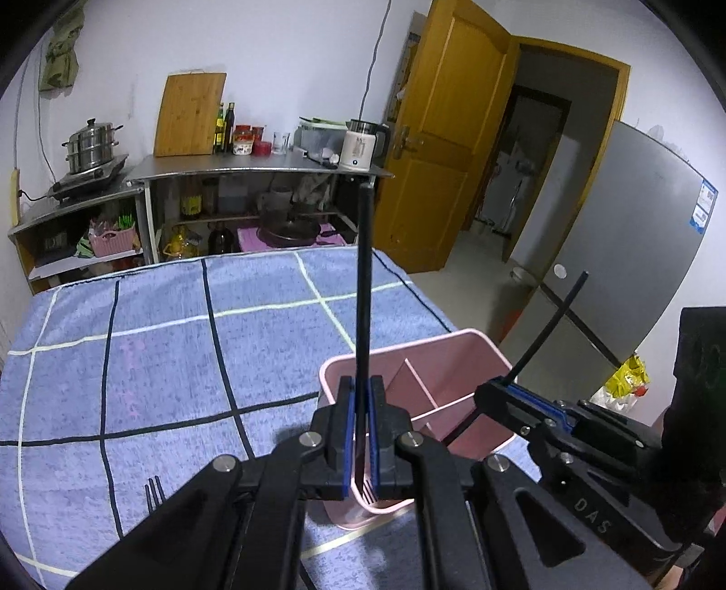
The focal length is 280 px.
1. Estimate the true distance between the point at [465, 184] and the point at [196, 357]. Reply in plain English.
roughly 1.86 metres
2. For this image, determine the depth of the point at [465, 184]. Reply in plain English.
Looks like 1.64 metres.
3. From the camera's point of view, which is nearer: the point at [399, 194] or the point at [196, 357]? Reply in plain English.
That would be the point at [196, 357].
